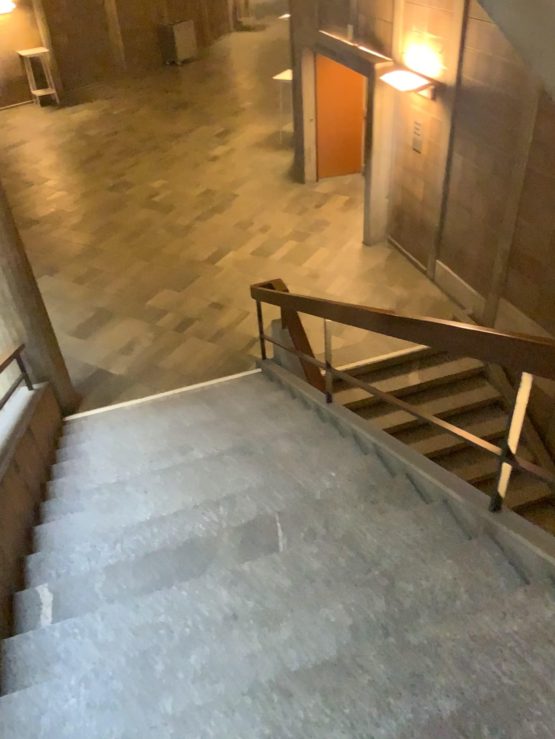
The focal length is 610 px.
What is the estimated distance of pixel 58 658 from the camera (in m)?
2.25

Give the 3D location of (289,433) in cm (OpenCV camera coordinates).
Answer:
(9, 49, 423)

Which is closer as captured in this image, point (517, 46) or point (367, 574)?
point (517, 46)

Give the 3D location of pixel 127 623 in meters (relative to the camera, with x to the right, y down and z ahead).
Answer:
(-0.58, 1.02, 2.39)

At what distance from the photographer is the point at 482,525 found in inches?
99.1

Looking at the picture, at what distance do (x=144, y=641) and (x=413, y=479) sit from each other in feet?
4.98

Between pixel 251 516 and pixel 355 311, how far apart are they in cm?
115

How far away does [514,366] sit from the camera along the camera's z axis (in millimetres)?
2084

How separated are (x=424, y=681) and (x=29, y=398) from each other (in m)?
3.65

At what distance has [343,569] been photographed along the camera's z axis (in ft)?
8.13

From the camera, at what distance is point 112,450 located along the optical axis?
14.9ft

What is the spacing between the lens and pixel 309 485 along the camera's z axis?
334cm

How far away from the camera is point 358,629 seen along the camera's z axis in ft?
6.91

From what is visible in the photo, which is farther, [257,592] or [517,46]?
[257,592]

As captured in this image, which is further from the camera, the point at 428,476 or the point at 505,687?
the point at 428,476

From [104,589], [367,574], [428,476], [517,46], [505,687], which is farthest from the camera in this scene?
[428,476]

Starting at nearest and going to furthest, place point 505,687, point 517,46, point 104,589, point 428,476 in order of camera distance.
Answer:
point 505,687, point 517,46, point 104,589, point 428,476

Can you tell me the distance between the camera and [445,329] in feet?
8.08

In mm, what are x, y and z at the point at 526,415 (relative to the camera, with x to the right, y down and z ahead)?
(883, 191, 2166)

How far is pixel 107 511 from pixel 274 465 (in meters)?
1.01

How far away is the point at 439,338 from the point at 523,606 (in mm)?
1028

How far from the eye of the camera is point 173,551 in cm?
287

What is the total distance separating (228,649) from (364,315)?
5.28 feet
